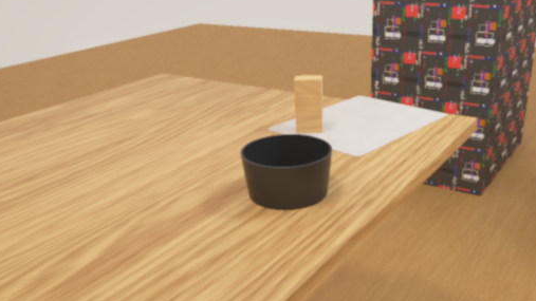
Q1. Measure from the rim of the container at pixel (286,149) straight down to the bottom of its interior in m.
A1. 0.067

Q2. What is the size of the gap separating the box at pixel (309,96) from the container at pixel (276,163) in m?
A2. 0.192

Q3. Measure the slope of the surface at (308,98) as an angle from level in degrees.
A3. 90

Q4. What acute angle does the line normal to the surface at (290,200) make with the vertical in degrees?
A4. 83

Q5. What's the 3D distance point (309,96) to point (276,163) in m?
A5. 0.215

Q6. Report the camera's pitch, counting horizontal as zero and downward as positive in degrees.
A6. 21

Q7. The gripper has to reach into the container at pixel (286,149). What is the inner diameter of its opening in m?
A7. 0.130

